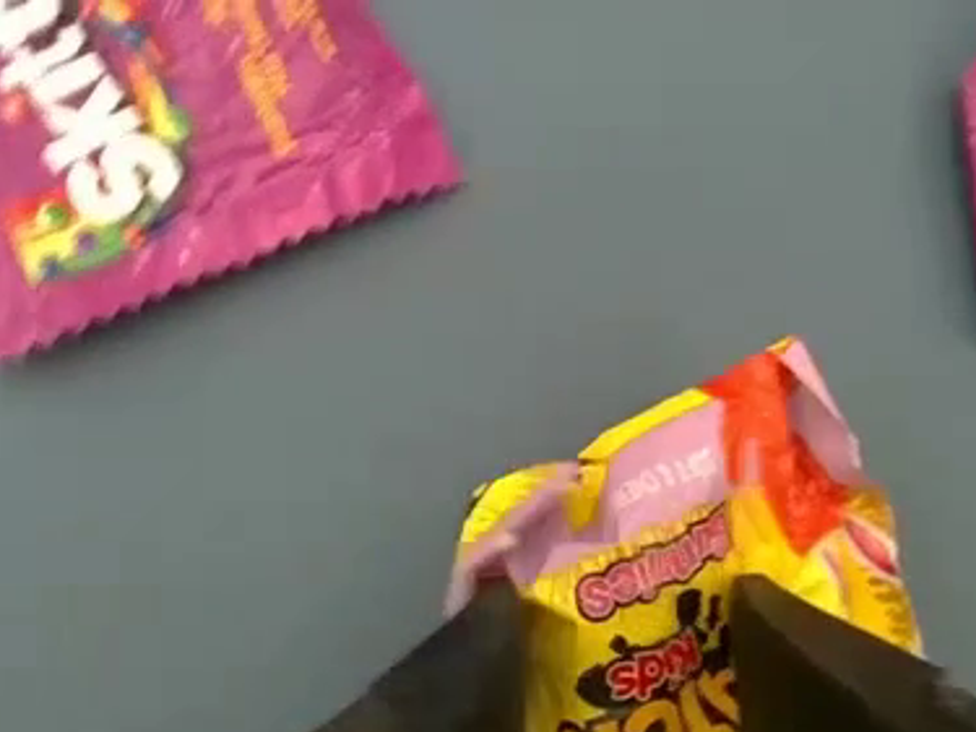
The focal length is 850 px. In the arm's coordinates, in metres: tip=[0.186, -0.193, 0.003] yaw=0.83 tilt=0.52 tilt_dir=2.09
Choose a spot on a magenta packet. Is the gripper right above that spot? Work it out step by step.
Magenta packet: pixel (134, 139)
Where the gripper would land: (620, 624)
Error right in the image ~ -0.068 m
Error up in the image ~ 0.068 m
Image right, in the arm's axes = (cos(yaw), sin(yaw)) = (cos(0.83), sin(0.83)) = (0.675, 0.738)
Image up, in the arm's axes = (-sin(yaw), cos(yaw)) = (-0.738, 0.675)
Move = error right * image right + error up * image up = -0.068 * (0.675, 0.738) + 0.068 * (-0.738, 0.675) = (-0.096, -0.004) m
Target = tip + move = (0.186, -0.193) + (-0.096, -0.004) = (0.090, -0.197) m
Length of the move = sqrt((-0.096)**2 + (-0.004)**2) = 0.096 m
Lined up (within 0.02 m)? 0.096 >= 0.02, so no
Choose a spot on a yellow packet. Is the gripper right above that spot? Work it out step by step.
Yellow packet: pixel (711, 493)
Where the gripper would land: (620, 624)
Error right in the image ~ 0.008 m
Error up in the image ~ 0.016 m
Image right, in the arm's axes = (cos(yaw), sin(yaw)) = (cos(0.83), sin(0.83)) = (0.675, 0.738)
Image up, in the arm's axes = (-sin(yaw), cos(yaw)) = (-0.738, 0.675)
Move = error right * image right + error up * image up = 0.008 * (0.675, 0.738) + 0.016 * (-0.738, 0.675) = (-0.006, 0.017) m
Target = tip + move = (0.186, -0.193) + (-0.006, 0.017) = (0.180, -0.176) m
Length of the move = sqrt((-0.006)**2 + 0.017**2) = 0.018 m
Lined up (within 0.02 m)? 0.018 < 0.02, so yes
